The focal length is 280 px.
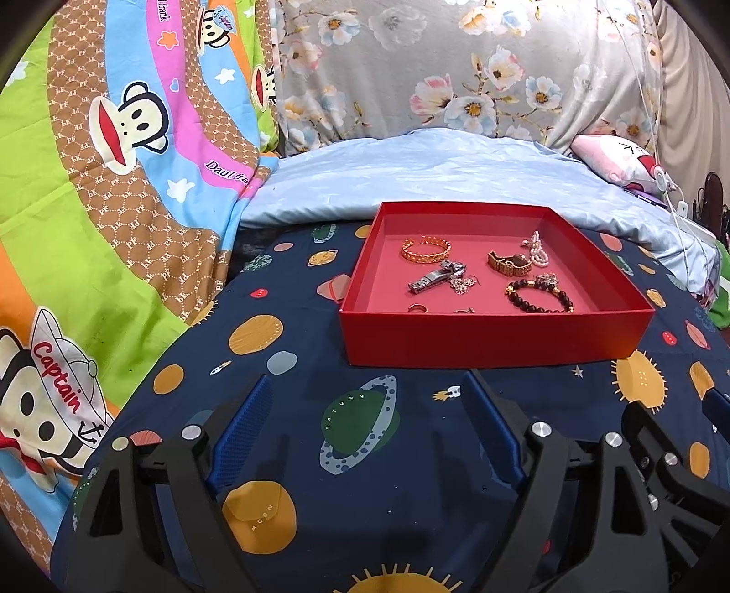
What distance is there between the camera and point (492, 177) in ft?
1.717

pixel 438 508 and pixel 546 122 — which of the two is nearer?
pixel 438 508

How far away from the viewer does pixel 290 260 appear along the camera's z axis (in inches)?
14.24

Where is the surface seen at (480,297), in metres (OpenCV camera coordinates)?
(0.110, 0.001, 0.250)

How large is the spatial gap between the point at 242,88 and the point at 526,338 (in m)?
0.923

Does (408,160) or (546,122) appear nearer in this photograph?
(408,160)

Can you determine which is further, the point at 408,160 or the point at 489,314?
the point at 408,160

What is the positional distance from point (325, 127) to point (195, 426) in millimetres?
1244

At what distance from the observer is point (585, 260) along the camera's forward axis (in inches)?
9.27

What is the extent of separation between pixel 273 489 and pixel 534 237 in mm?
376

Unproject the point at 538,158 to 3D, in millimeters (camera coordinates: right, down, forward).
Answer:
(639, -509, 799)

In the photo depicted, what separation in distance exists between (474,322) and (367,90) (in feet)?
3.707

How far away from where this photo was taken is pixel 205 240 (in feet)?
1.210

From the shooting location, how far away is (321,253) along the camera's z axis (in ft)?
1.190

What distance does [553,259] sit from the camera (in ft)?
0.962

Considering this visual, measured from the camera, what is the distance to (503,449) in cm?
6.4

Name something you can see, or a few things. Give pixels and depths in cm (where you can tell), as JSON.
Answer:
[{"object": "cartoon monkey blanket", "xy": [114, 183]}, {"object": "brown-gold watch", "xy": [509, 263], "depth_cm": 27.6}, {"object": "gold cuff bracelet", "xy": [425, 250]}, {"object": "light blue pillow", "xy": [434, 174], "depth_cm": 54.2}, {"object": "dark bead bracelet", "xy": [539, 297]}, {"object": "pearl strand", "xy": [537, 250]}]

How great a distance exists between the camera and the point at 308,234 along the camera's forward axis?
42.7cm
